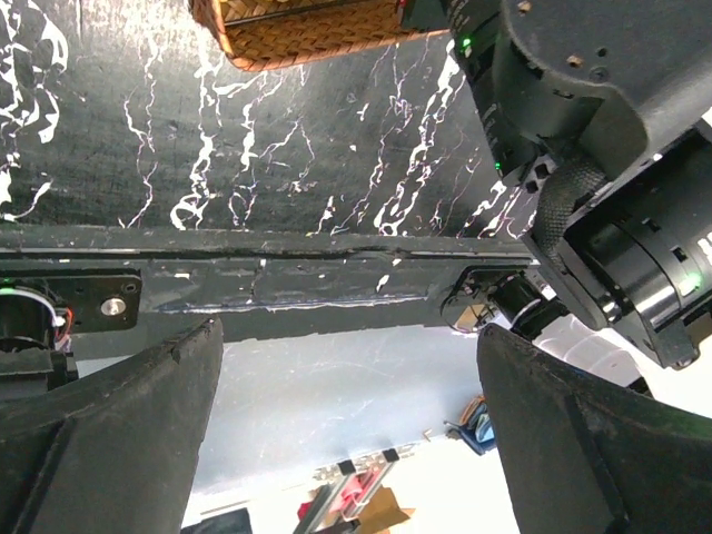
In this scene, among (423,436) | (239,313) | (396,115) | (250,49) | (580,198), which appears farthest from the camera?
(423,436)

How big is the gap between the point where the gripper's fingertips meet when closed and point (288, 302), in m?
0.401

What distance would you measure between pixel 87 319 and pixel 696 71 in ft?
1.522

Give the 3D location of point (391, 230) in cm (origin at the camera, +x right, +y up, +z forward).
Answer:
(3.9, 4.0, 53.5)

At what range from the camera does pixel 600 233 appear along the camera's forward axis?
0.638 ft

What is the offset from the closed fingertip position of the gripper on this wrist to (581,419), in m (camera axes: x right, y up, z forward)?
(0.041, -0.007, -0.069)

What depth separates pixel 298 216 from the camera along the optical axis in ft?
1.521

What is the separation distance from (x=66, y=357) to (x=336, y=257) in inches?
11.01

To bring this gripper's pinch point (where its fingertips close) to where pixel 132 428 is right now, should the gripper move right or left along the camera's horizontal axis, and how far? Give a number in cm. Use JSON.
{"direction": "left", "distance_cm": 3.9}

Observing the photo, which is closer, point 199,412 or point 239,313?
point 199,412

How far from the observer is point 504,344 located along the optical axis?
0.121 metres

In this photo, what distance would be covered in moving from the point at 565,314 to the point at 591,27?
516 mm

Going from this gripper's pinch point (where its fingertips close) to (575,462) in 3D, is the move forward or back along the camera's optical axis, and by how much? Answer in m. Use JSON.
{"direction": "back", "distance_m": 0.067}

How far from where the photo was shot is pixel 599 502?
7.5 centimetres

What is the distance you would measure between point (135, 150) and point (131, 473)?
31.3cm

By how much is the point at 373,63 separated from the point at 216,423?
49.4 cm

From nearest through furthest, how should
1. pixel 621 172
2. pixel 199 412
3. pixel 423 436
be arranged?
pixel 199 412 < pixel 621 172 < pixel 423 436

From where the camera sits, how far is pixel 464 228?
0.593 meters

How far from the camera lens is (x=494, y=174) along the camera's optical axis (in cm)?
54.7

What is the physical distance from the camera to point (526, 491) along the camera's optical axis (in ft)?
0.346

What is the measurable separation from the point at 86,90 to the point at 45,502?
0.317m

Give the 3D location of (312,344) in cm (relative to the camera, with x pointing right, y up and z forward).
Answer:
(-5.6, -9.9, 61.4)

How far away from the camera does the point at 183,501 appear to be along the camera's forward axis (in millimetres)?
115

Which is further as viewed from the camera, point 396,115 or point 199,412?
point 396,115

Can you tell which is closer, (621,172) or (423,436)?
(621,172)

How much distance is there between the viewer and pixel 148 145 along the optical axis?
13.89 inches

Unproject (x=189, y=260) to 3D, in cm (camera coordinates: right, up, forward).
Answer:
(-15.4, 0.6, 44.5)
